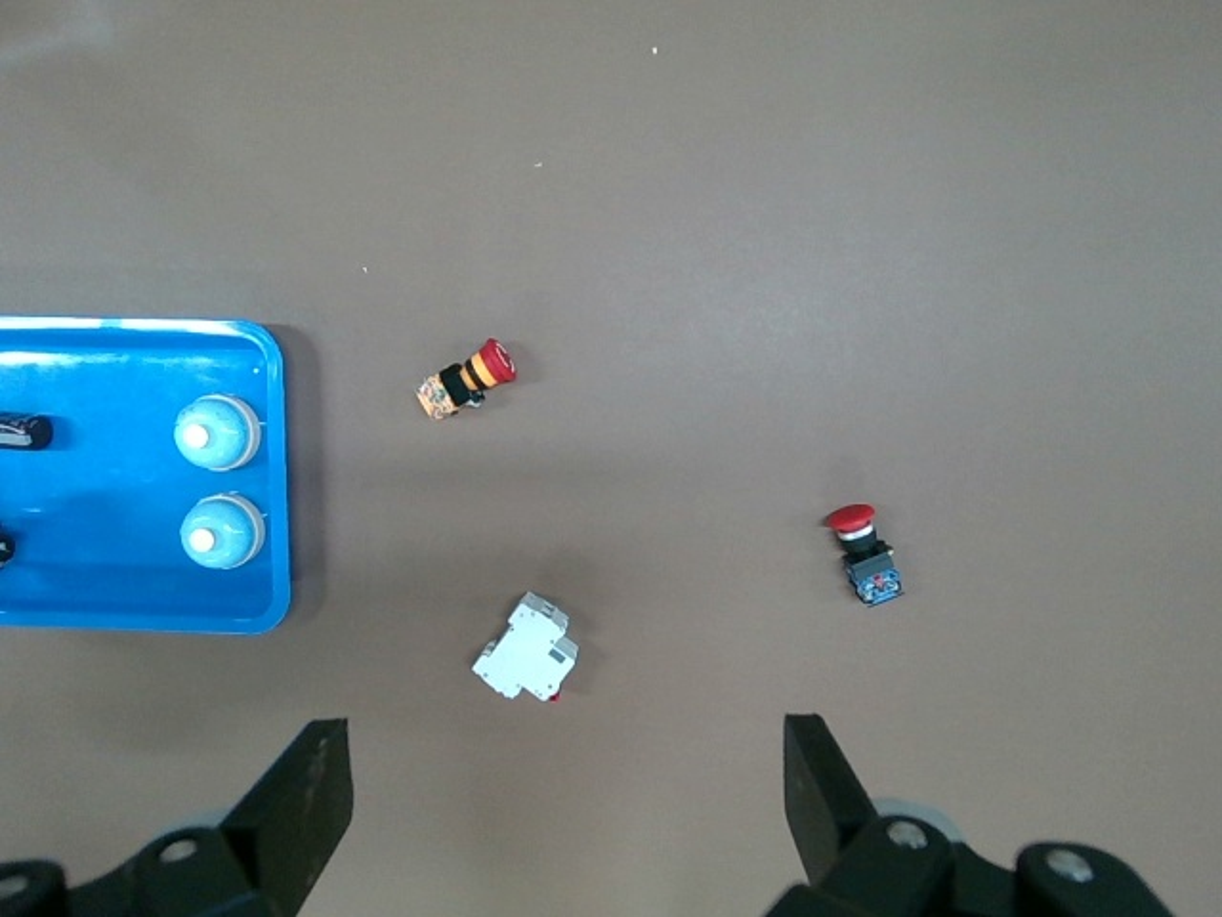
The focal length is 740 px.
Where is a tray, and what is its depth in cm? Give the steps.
Location: (96, 505)
Edges: (145, 319), (145, 629)
Apparent span = 629 - 319 = 310 px
Real span ≈ 26.1 cm
Distance from the camera = focal length · real span / apparent span = 740 · 26.1 / 310 = 62.3 cm
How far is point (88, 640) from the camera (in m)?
0.663
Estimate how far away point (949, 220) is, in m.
0.588
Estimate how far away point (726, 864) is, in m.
0.662
